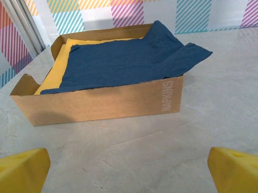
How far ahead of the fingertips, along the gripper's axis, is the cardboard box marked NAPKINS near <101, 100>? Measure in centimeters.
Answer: Roughly 10.0 centimeters
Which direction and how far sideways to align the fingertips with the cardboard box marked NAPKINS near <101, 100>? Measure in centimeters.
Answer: 3.1 centimeters to the left
